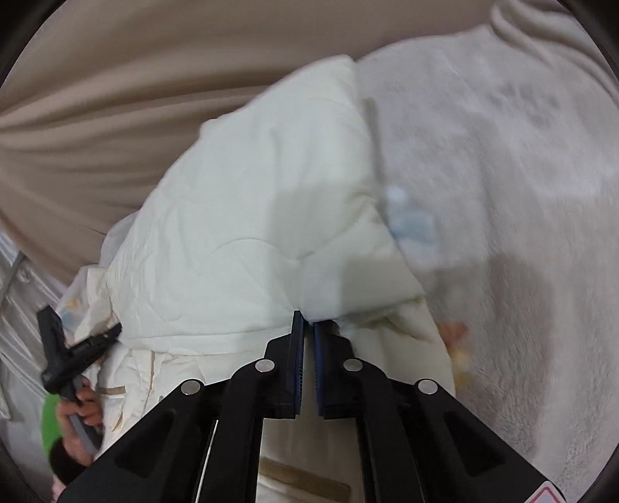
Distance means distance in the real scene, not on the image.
Euclidean distance pixel x=220, y=199 to pixel x=216, y=260:
3.9 cm.
real distance pixel x=273, y=367 to pixel x=173, y=325:
13.7 cm.
pixel x=220, y=199 distance to camera:
14.5 cm.
straight-line distance pixel x=190, y=319 to pixel x=225, y=78:
30.0 cm.
